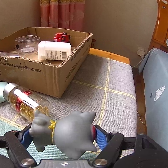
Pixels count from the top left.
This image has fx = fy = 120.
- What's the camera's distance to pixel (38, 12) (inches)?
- 27 inches
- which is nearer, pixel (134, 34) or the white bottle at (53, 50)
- The white bottle at (53, 50)
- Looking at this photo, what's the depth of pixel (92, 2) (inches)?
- 43 inches
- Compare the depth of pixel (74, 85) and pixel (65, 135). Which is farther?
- Pixel (74, 85)
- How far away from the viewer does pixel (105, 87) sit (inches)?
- 12 inches
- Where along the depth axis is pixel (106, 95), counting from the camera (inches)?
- 11 inches
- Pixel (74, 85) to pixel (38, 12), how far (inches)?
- 27 inches
